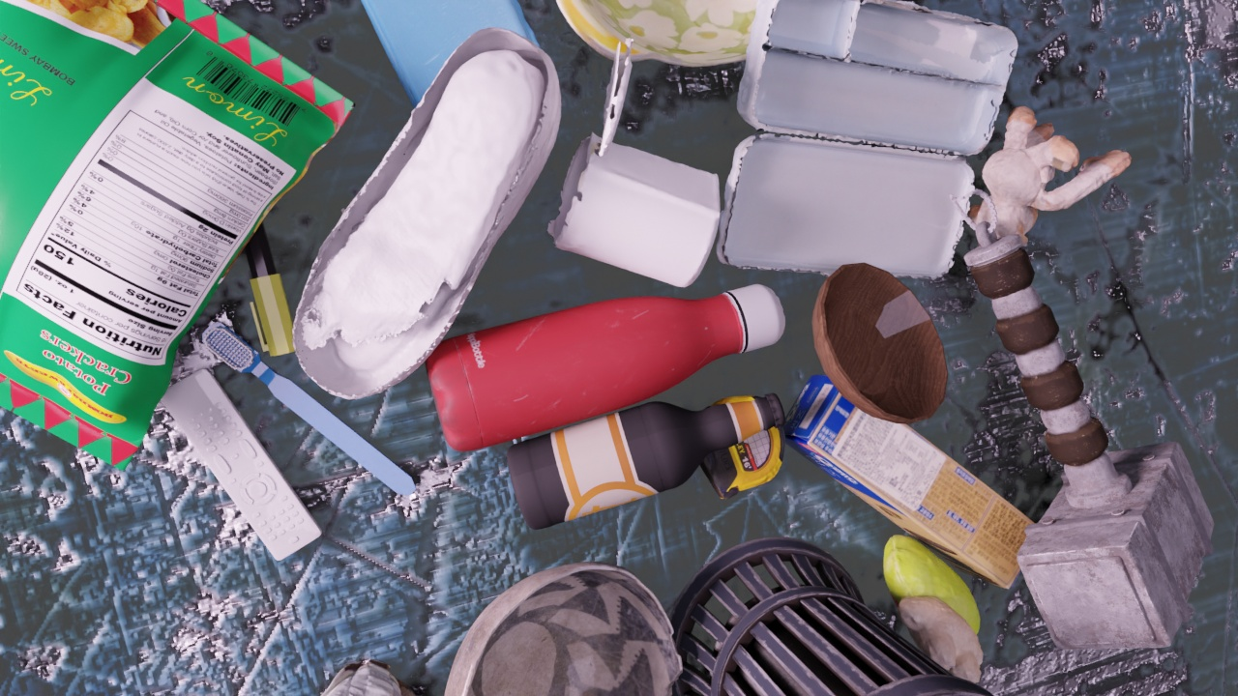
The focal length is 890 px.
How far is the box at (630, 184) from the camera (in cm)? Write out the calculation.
Opposite edges: (630, 38), (558, 247)
Physical size across the line of sight ≈ 13.7 cm
Size in pixels = √((630 - 558)² + (247 - 38)²) = 221 px
Distance = focal length × physical size / size in pixels = 890 × 13.7 / 221 = 55.2 cm
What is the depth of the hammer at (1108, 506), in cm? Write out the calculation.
Opposite edges: (984, 193), (1068, 649)
Physical size across the line of sight ≈ 33.3 cm
Size in pixels = √((1068 - 984)² + (649 - 193)²) = 464 px
Distance = focal length × physical size / size in pixels = 890 × 33.3 / 464 = 63.9 cm
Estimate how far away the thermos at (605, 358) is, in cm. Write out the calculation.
Opposite edges: (433, 398), (783, 308)
Physical size across the line of sight ≈ 23.9 cm
Size in pixels = √((783 - 433)² + (398 - 308)²) = 361 px
Distance = focal length × physical size / size in pixels = 890 × 23.9 / 361 = 58.9 cm
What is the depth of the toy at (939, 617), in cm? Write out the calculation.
Opposite edges: (887, 539), (979, 681)
Physical size across the line of sight ≈ 12.3 cm
Size in pixels = √((979 - 887)² + (681 - 539)²) = 169 px
Distance = focal length × physical size / size in pixels = 890 × 12.3 / 169 = 64.8 cm
